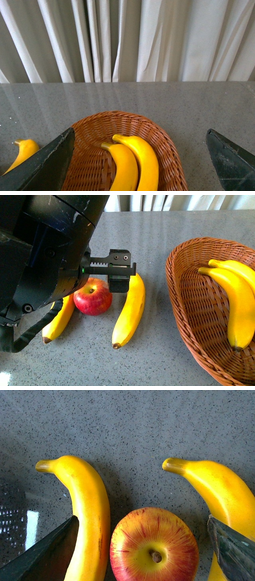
The side offset from the fingertips to the brown basket @ (89, 128) works out to 93 mm to the left.
The gripper's remaining advance to be level with the brown basket @ (89, 128) is 195 mm.
